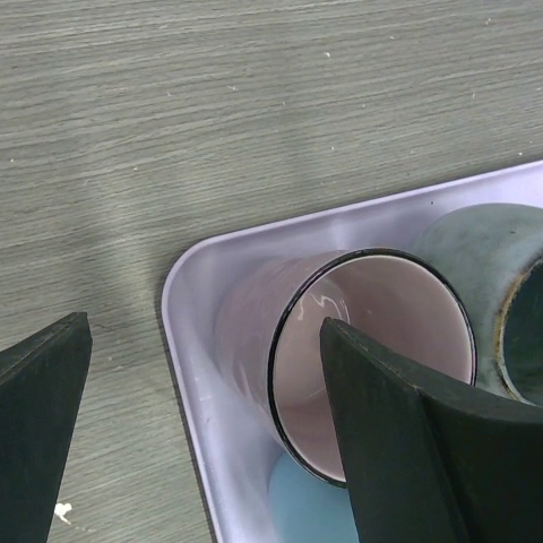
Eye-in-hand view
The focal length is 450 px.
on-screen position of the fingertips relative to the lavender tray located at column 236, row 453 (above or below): above
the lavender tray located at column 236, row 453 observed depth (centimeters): 23.9
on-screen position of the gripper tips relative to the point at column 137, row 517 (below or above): above
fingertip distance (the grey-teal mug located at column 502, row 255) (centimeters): 13.7
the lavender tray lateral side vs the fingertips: right
